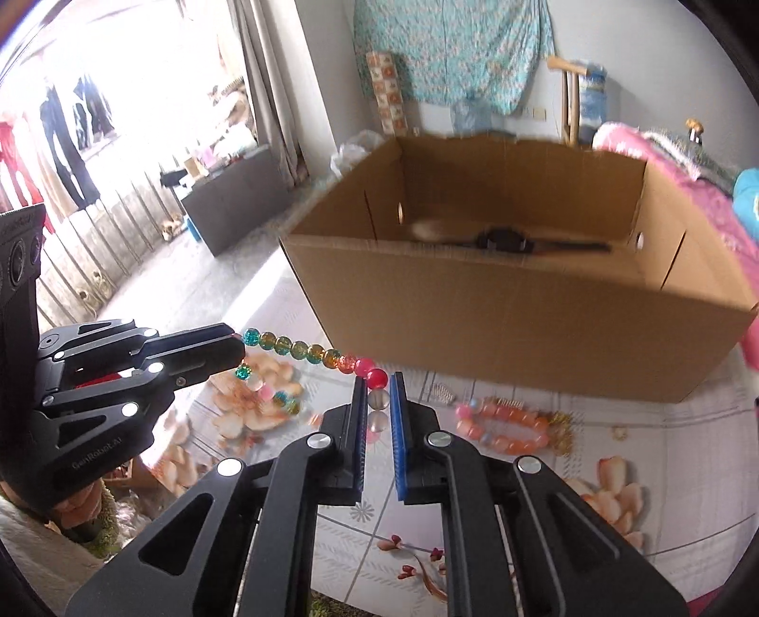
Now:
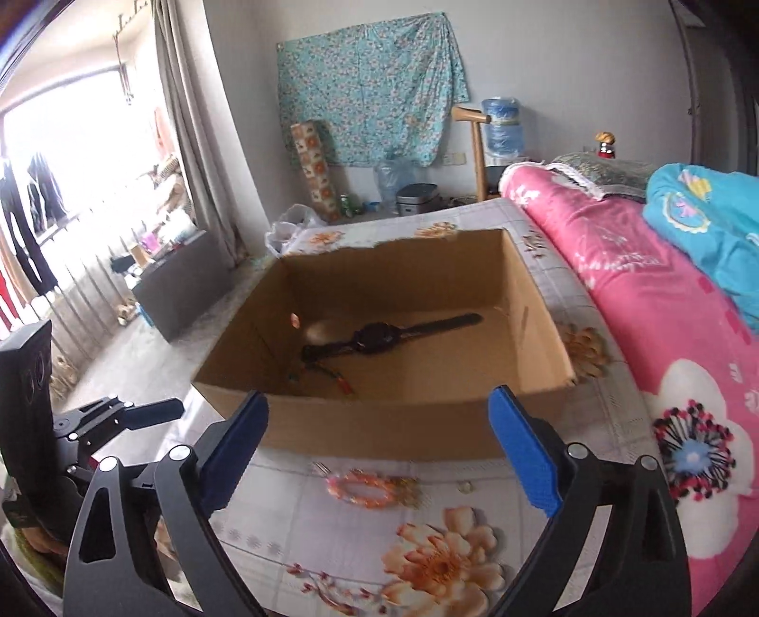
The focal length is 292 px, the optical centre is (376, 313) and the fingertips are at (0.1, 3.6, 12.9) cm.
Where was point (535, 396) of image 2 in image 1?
[720, 310]
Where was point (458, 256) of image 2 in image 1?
[601, 174]
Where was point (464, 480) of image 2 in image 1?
[617, 425]
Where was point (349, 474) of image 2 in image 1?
[487, 402]
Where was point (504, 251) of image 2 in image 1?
[646, 180]
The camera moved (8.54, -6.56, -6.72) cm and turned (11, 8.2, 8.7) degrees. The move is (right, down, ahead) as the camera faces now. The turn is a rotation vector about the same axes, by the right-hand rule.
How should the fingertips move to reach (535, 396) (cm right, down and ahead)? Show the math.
In image 1: (720, 310)
Lens distortion: too large to triangulate
Estimated depth: about 15.2 cm
Right of the camera: about 9.6 cm
Down from the camera: about 5.0 cm
From the fingertips = (right, down, depth) - fingertips = (9.6, 5.0, 15.2) - (0.1, 3.6, 12.9) = (9.5, 1.4, 2.3) cm
Between the fingers? no
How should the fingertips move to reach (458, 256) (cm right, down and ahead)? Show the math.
In image 1: (601, 174)
Lens distortion: too large to triangulate
Estimated depth: about 34.3 cm
Right of the camera: about 10.0 cm
Down from the camera: about -7.0 cm
From the fingertips = (right, down, depth) - fingertips = (10.0, -7.0, 34.3) - (0.1, 3.6, 12.9) = (9.9, -10.6, 21.4) cm
Between the fingers? no
